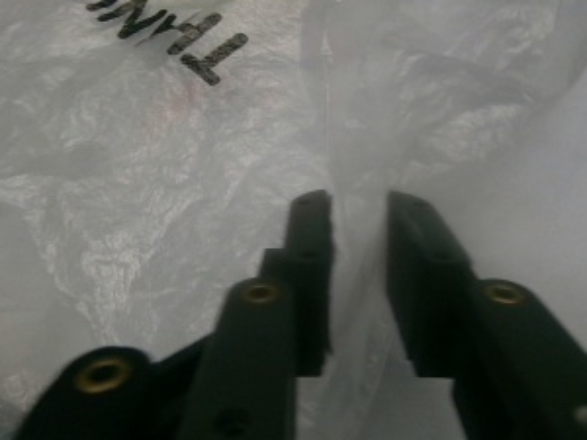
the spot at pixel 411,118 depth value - 14 cm
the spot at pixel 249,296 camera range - 7 cm
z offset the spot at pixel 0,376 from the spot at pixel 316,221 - 3 cm
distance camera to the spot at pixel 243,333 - 6 cm
